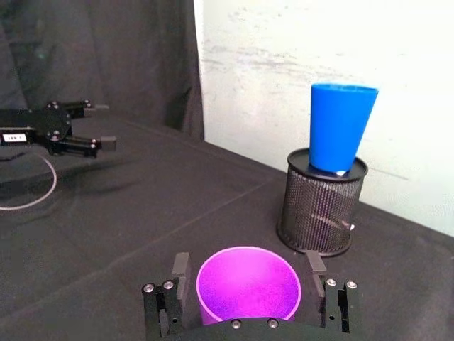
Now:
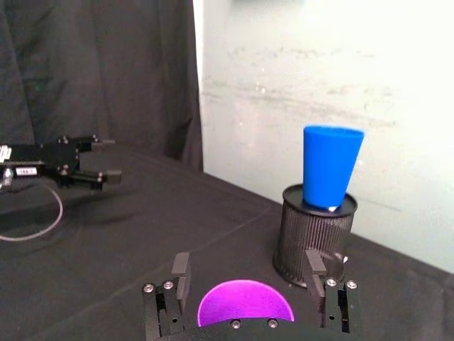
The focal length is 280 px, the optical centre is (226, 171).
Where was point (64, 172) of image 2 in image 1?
[55, 139]
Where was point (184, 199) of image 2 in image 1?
[184, 168]
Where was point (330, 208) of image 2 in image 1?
[338, 172]
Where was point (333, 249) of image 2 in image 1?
[340, 216]
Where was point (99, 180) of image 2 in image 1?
[93, 146]
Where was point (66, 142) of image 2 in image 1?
[56, 107]
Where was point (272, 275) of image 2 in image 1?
[276, 243]
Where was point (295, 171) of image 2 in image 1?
[300, 139]
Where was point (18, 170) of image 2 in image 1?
[5, 136]
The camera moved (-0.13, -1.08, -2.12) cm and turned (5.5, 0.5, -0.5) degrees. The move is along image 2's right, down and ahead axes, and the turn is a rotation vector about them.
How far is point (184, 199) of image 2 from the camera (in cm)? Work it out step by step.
Match in image 1: (184, 168)
Lens distortion: small
With the camera's turn undone = (184, 168) rotated by (-5.5, -0.5, 0.5) degrees = (181, 195)
Shift in y = 195 − 199 = -4 px, too small to triangulate
Estimated depth ≈ 53.2 cm
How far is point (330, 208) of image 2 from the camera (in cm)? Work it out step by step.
Match in image 1: (338, 172)
Lens distortion: small
With the camera's turn undone = (338, 172) rotated by (-5.5, -0.5, 0.5) degrees = (336, 200)
Shift in y = 200 − 208 = -8 px, too small to triangulate
Estimated depth ≈ 30.4 cm
